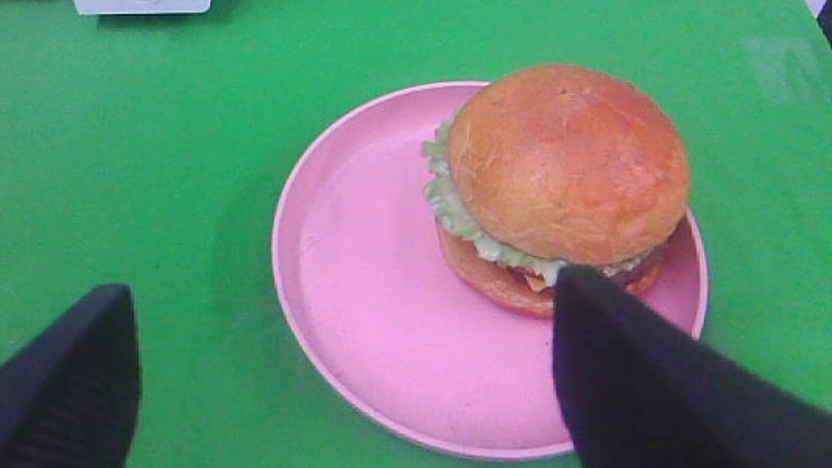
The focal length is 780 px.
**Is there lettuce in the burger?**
Yes, lettuce is sticking out from under the top bun.

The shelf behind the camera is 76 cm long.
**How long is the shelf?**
The shelf is 76 cm long.

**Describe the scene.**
A burger with lettuce sits on the right side of a round pink plate on a green surface. Two dark, blurry gripper fingers reach in from the bottom corners. Part of a white object is visible at the top left edge.

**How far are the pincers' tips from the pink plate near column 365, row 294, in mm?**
285

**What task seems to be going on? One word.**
Grasping

